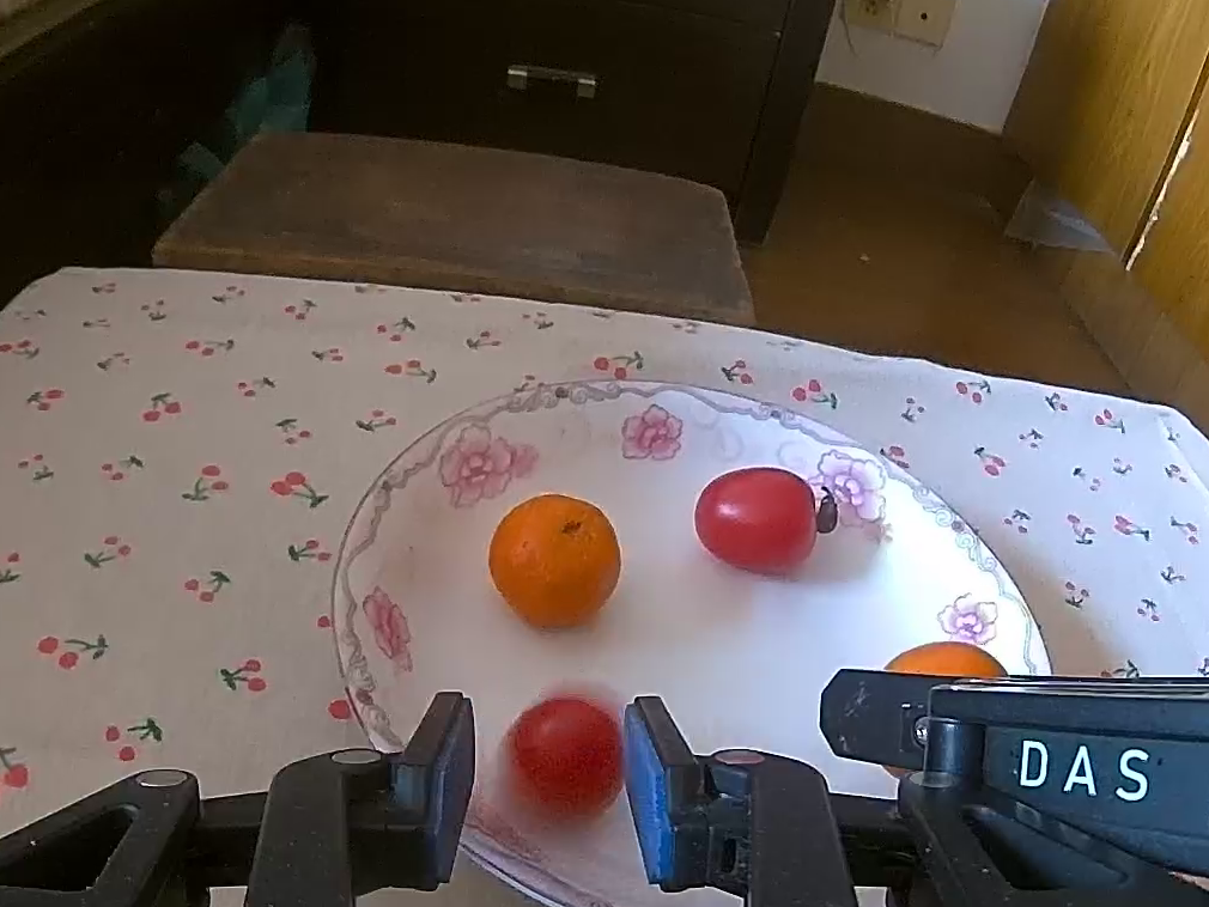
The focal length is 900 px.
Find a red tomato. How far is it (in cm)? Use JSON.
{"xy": [755, 515], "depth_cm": 25.0}
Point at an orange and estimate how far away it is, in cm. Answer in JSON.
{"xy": [557, 552], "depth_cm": 22.4}
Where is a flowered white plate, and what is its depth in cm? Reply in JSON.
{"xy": [736, 650], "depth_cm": 24.1}
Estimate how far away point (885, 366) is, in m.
0.373
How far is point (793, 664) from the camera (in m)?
0.239
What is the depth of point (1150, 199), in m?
0.876
